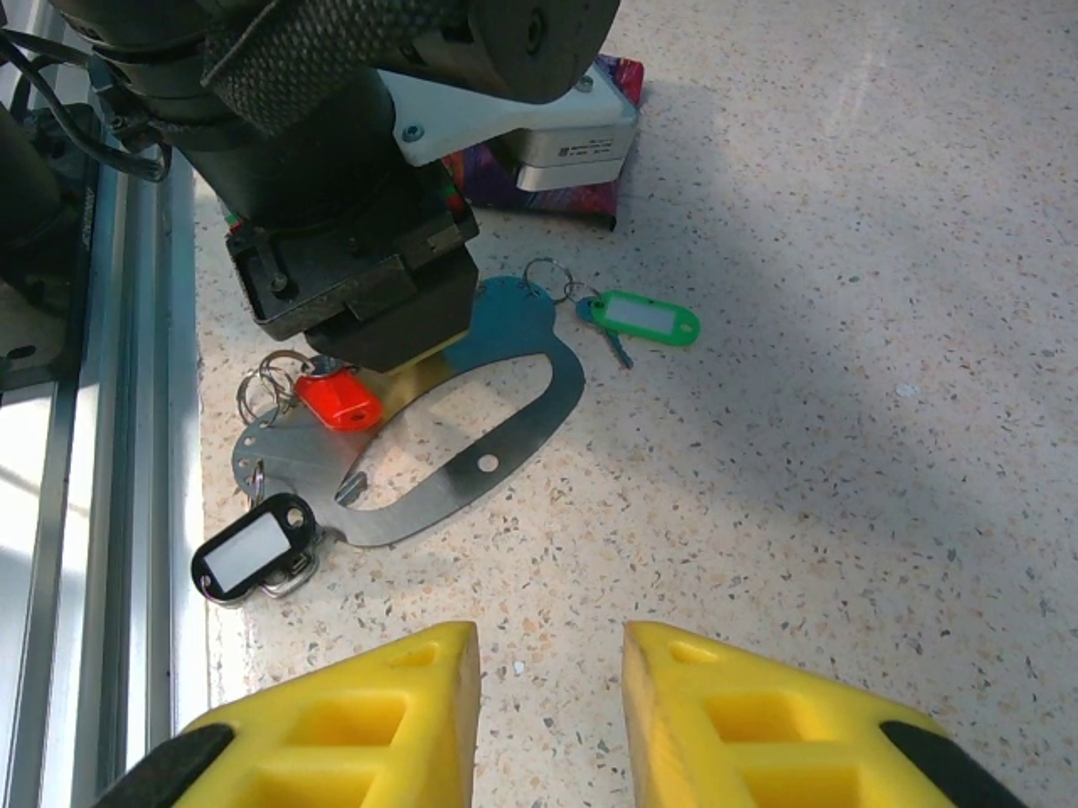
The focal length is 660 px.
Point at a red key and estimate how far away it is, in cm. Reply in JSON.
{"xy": [339, 403], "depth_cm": 25.0}
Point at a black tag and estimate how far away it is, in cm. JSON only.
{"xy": [255, 546], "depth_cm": 22.3}
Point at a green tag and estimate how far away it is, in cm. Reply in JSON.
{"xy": [639, 318], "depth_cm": 28.5}
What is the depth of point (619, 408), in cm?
26.9
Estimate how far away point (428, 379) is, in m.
0.275
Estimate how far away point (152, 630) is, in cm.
22.2
